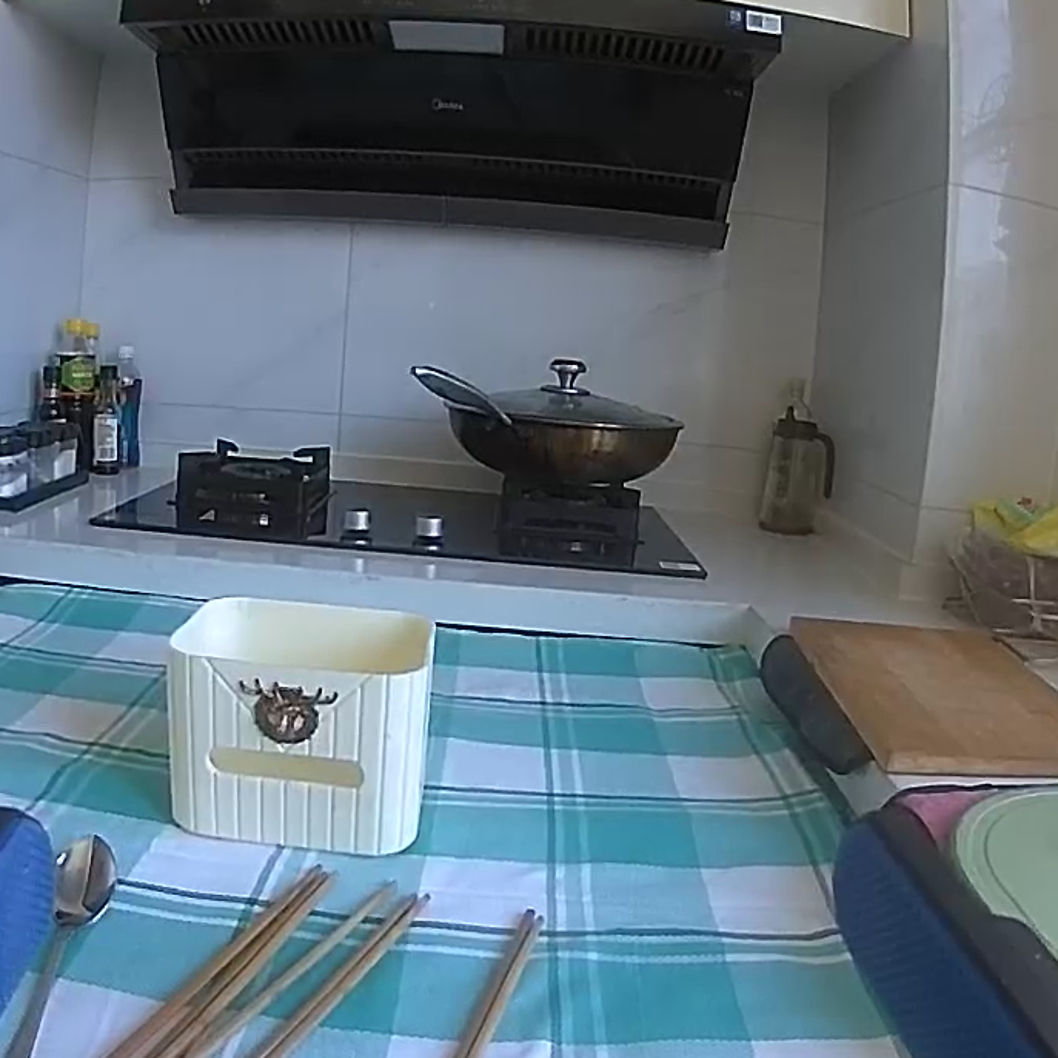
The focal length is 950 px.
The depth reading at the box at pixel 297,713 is 543 millimetres.
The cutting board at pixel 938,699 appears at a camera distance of 650 millimetres.
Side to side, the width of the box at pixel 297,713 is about 157 millimetres.
